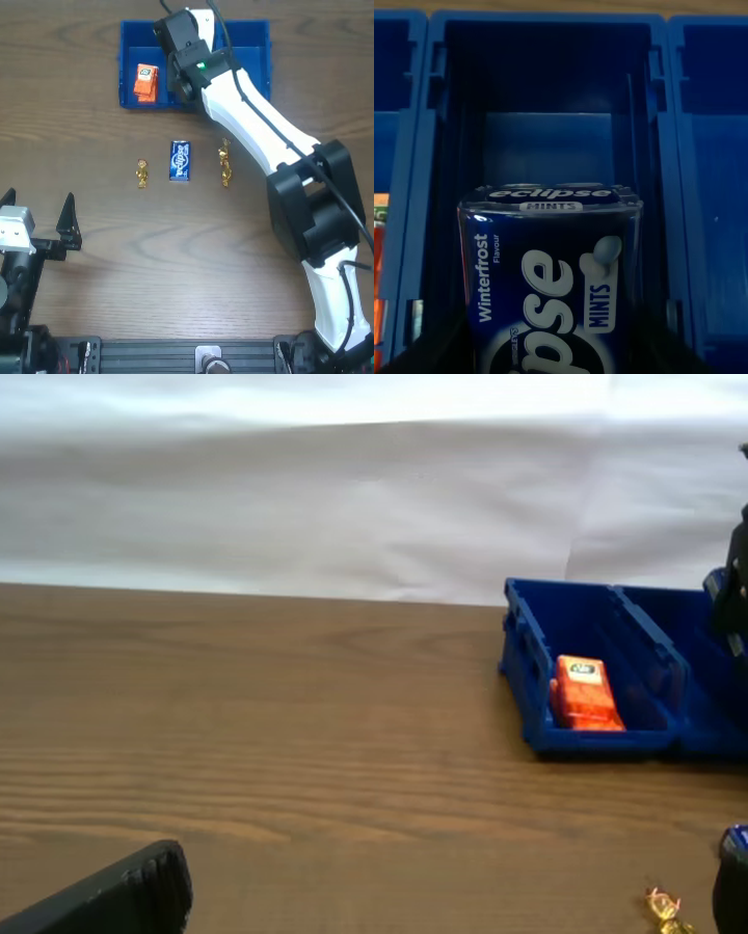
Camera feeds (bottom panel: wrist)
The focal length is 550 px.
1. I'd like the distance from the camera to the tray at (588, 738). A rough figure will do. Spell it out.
Thirty-eight centimetres.
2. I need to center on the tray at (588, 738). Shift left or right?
Right.
